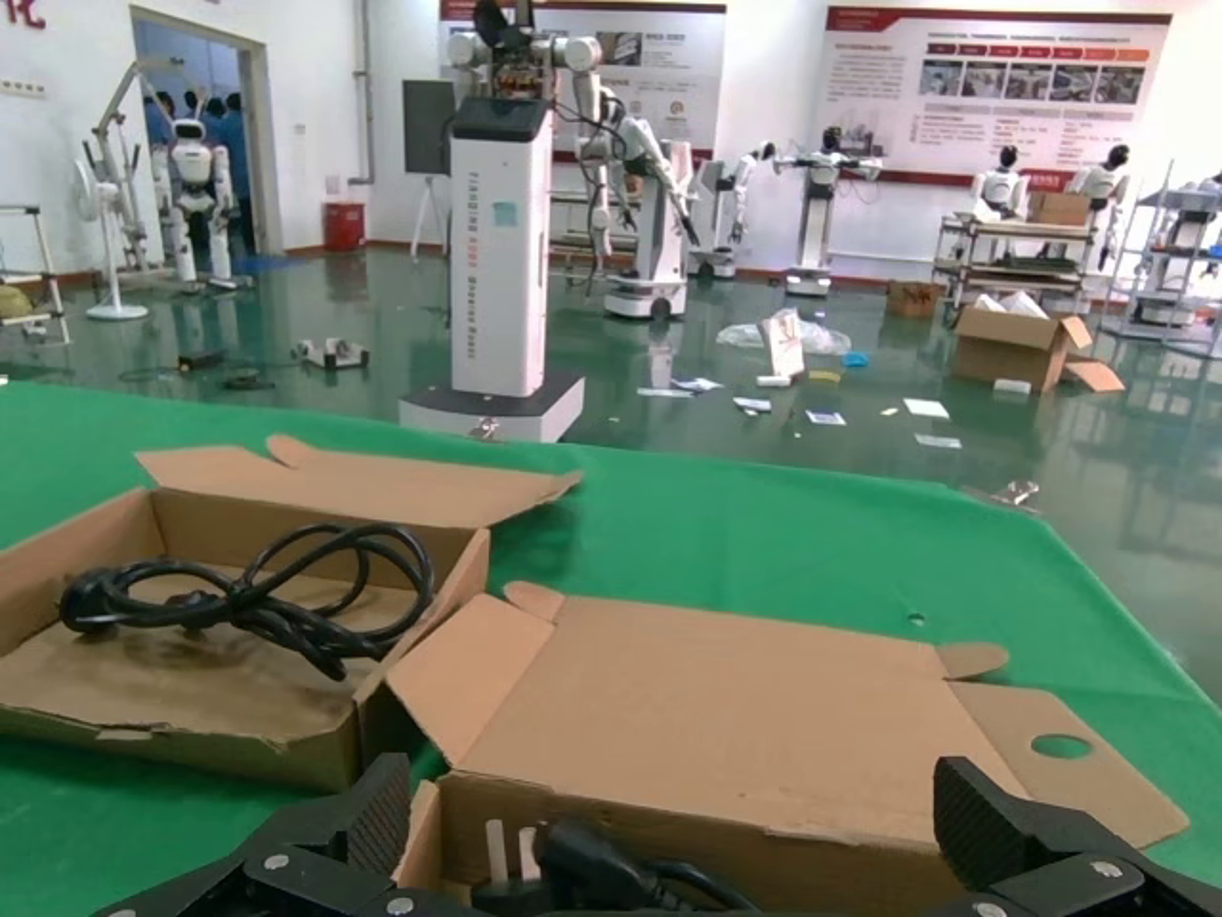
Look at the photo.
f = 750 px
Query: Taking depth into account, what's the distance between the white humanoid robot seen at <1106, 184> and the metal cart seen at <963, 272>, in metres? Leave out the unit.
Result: 1.049
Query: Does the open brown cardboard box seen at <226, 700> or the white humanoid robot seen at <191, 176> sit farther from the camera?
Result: white humanoid robot
